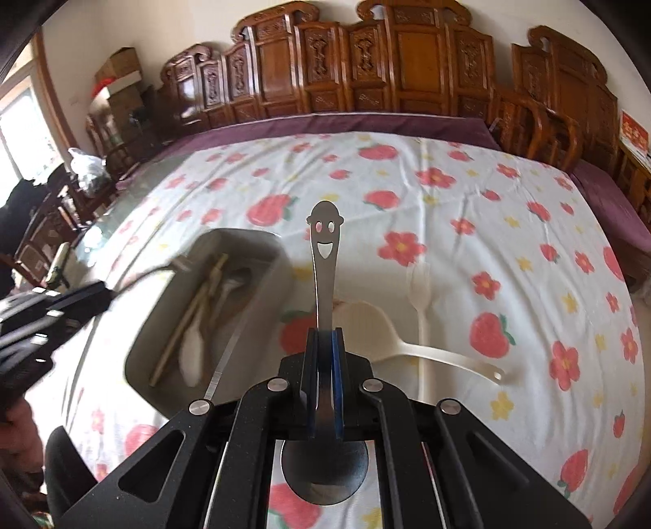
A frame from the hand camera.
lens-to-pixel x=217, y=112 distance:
1.196 meters
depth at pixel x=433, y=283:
0.250 meters
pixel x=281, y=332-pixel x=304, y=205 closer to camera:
Pixel x=281, y=332
